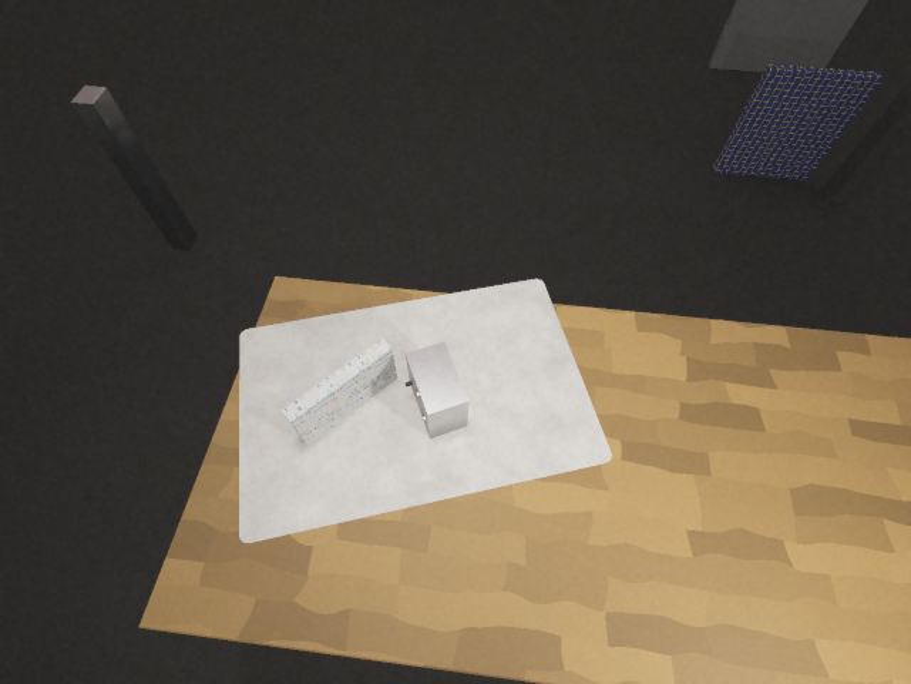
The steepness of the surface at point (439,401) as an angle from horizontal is 1°.
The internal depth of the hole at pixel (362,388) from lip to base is 4 millimetres.
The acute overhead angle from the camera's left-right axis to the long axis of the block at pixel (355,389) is 42°.
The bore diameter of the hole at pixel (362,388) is 41 millimetres.
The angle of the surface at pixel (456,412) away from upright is 1°.
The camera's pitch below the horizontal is 59°.
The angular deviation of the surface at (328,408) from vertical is 0°.
